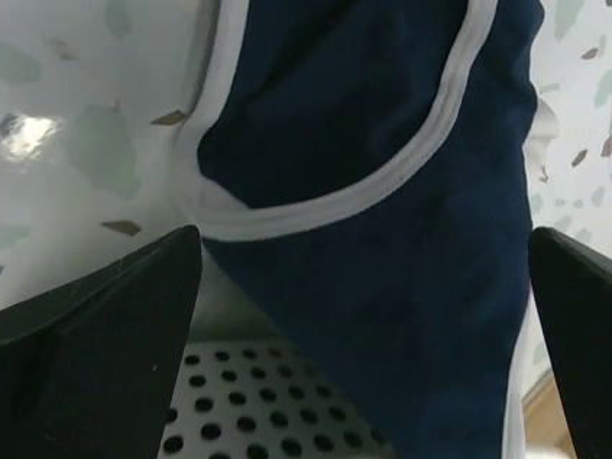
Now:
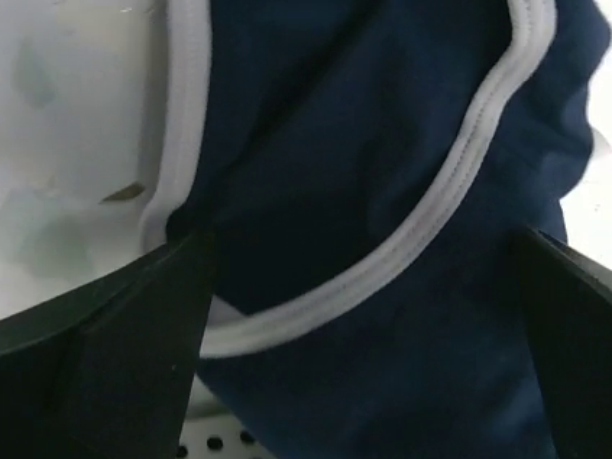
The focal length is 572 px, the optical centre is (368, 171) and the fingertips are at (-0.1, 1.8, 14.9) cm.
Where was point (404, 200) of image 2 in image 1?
[399, 134]
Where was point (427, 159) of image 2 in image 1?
[416, 104]
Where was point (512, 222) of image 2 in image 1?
[484, 160]
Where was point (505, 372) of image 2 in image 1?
[479, 270]
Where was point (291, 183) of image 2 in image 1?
[299, 112]
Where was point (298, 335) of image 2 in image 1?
[309, 228]
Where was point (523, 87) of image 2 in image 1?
[481, 50]
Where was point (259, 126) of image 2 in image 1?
[277, 67]
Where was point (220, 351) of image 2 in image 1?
[237, 236]
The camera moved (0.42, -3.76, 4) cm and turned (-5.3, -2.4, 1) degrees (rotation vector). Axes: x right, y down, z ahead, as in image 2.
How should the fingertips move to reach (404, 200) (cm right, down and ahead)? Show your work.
Match in image 1: (399, 134)
Lens distortion: small
Without the rotation = (399, 134) rotated by (5.3, 2.4, -1) degrees = (422, 79)
Parallax in y = 79 - 200 = -121 px
Pixels from centre = 79 - 171 = -92 px
Depth = (focal length × move down - pixels from centre × move ahead) / parallax = (572 × (-3.76) - (-92) × 4) / (-121) = (-2150.72 - (-368)) / (-121) = -1782.72 / (-121) = 14.7 cm
Right of the camera = (x - centre x) × depth / focal length = (404 - 368) × 14.7 / 572 = 0.9 cm
Down from the camera = (y - centre y) × depth / focal length = (200 - 171) × 14.7 / 572 = 0.7 cm
Offset = (right, down, depth) - fingertips = (0.9, 0.7, 14.7) - (-0.1, 1.8, 14.9) = (1.0, -1.1, -0.2) cm
Between the fingers? maybe
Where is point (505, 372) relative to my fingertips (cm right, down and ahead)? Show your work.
Match in image 1: (479, 270)
Lens distortion: small
Without the rotation = (479, 270) rotated by (5.3, 2.4, -1) degrees = (504, 215)
Parallax in y = 215 - 372 = -157 px
Pixels from centre = 215 - 171 = 44 px
Depth = (focal length × move down - pixels from centre × move ahead) / parallax = (572 × (-3.76) - 44 × 4) / (-157) = (-2150.72 - 176) / (-157) = -2326.72 / (-157) = 14.8 cm
Right of the camera = (x - centre x) × depth / focal length = (505 - 368) × 14.8 / 572 = 3.5 cm
Down from the camera = (y - centre y) × depth / focal length = (372 - 171) × 14.8 / 572 = 5.2 cm
Offset = (right, down, depth) - fingertips = (3.5, 5.2, 14.8) - (-0.1, 1.8, 14.9) = (3.6, 3.4, -0.1) cm
Between the fingers? no
